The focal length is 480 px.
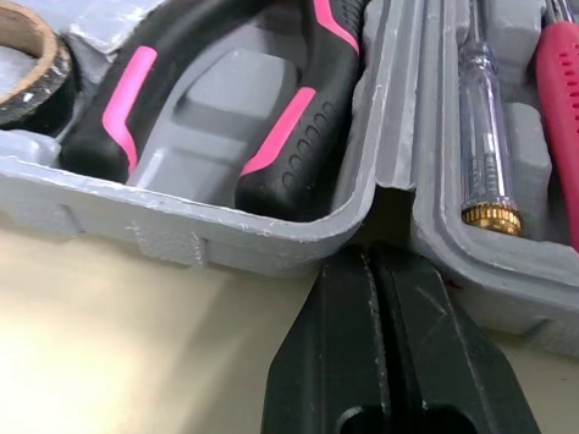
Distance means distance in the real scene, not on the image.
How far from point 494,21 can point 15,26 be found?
12.9cm

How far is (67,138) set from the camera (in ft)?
0.317

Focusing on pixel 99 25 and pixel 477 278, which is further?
pixel 99 25

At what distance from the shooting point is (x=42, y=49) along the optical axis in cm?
11.3

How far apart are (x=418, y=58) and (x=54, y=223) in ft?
0.301

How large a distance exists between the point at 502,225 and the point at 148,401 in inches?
2.93

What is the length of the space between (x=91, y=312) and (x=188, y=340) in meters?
0.019

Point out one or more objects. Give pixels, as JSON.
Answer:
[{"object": "slim clear-handled screwdriver", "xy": [480, 102]}]

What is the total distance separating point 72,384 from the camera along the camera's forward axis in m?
0.084

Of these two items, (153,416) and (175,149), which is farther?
(175,149)

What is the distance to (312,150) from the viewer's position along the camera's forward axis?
0.097 metres

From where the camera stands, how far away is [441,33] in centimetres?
12.5

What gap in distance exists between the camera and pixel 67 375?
8.5cm

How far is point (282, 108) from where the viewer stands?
4.56 inches

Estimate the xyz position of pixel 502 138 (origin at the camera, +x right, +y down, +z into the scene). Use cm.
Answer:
(5.0, -1.8, 11.0)

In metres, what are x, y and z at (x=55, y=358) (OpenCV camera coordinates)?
(-0.041, 0.025, 0.087)

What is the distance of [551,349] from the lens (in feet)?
0.299

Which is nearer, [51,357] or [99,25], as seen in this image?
[51,357]
